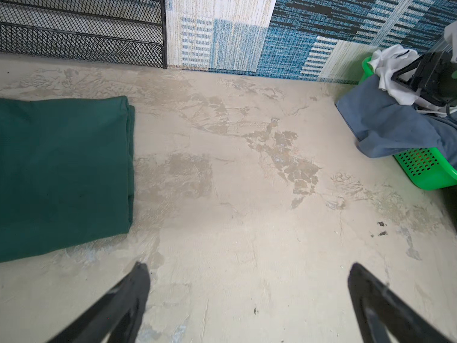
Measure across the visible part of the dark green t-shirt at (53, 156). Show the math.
Physical span ~ 22.1 cm
Edges: (53, 99), (53, 250)
Span in the image = 250 - 99 = 151 px
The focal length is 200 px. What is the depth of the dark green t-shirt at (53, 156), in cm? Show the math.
Distance from the camera = focal length * physical span / span in the image = 200 * 22.1 / 151 = 29.3 cm
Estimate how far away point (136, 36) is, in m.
0.41
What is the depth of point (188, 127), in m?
0.40
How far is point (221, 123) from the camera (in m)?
0.42
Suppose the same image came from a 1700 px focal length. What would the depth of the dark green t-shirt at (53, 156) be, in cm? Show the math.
Distance from the camera = focal length * physical span / span in the image = 1700 * 22.1 / 151 = 248.8 cm
